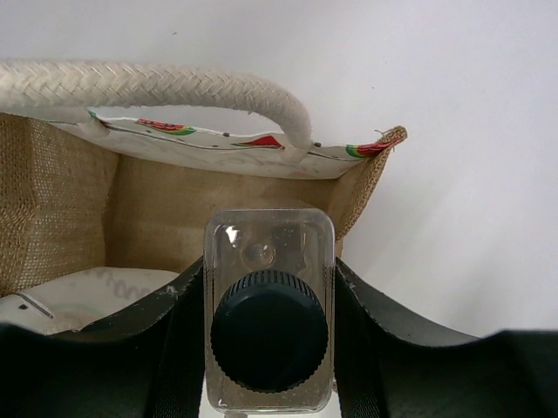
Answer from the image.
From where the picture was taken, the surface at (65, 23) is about 13 inches away.
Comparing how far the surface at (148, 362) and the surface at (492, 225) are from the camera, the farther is the surface at (492, 225).
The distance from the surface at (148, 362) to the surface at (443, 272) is 12 inches.
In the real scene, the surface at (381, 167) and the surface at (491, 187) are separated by 9 inches, point to point.
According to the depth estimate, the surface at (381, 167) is 7 inches from the camera.
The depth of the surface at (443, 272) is 12 inches.
